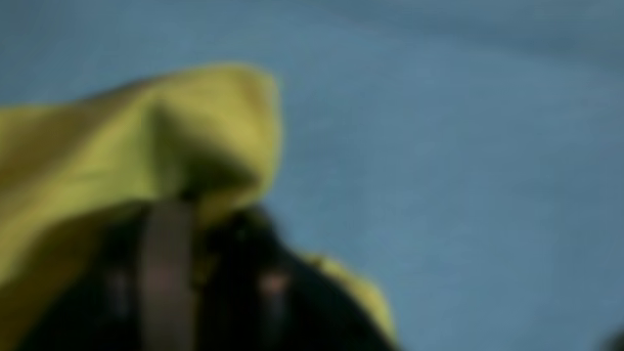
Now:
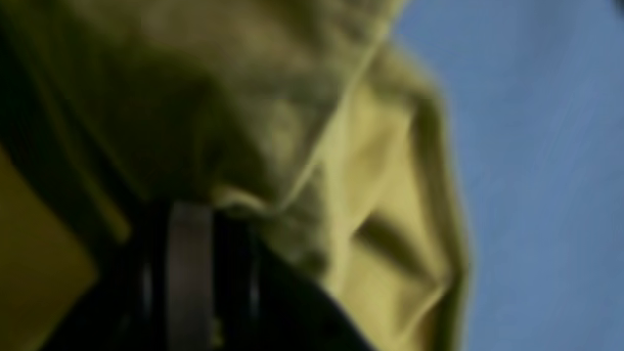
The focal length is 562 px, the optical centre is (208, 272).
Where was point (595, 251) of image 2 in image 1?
out of view
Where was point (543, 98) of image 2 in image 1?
out of view
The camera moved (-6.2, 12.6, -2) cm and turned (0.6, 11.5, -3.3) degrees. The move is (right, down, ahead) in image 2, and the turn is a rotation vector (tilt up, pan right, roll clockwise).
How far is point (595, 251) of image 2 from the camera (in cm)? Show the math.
In image 1: out of view, so can't triangulate
Depth by eye: about 19.1 cm
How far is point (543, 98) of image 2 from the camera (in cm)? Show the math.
In image 1: out of view, so can't triangulate
Depth by eye: about 17.9 cm
